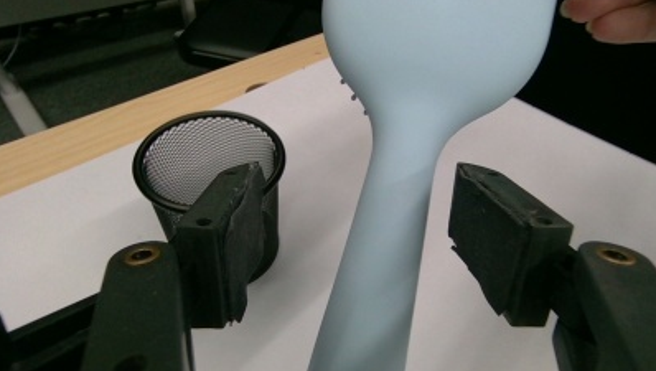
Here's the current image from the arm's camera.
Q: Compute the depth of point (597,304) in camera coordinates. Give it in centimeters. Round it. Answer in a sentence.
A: It's about 6 cm away.
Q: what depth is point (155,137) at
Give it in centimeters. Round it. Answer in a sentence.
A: It's 23 cm away.
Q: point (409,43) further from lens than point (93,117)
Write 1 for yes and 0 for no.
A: 0
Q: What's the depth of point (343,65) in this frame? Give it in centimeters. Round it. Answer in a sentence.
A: The depth is 11 cm.
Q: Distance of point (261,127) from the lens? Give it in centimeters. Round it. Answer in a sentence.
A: It's 25 cm away.
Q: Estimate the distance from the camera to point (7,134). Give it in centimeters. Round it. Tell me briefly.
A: Roughly 125 cm from the viewpoint.
